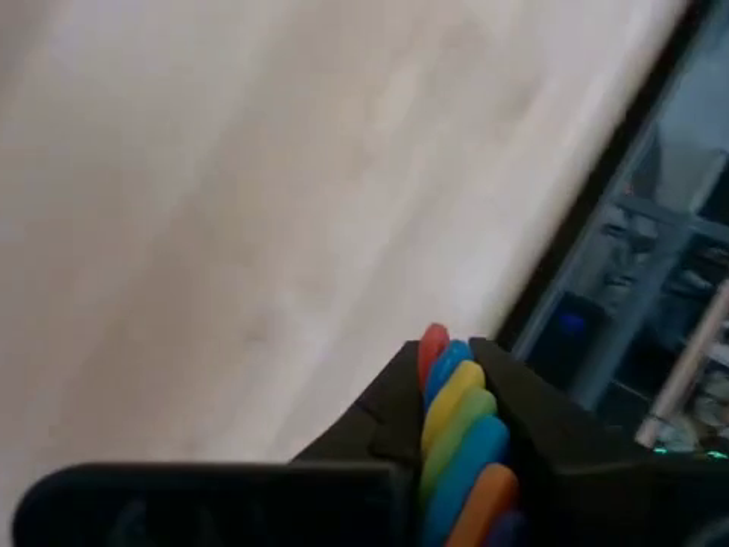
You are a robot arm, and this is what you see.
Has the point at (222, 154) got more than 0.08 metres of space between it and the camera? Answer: yes
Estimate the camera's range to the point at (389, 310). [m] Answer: approximately 0.239 metres
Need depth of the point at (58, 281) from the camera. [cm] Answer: approximately 12.8 centimetres
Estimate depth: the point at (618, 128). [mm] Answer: approximately 338 millimetres
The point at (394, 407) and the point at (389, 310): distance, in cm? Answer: approximately 16.7 centimetres
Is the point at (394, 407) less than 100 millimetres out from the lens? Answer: yes
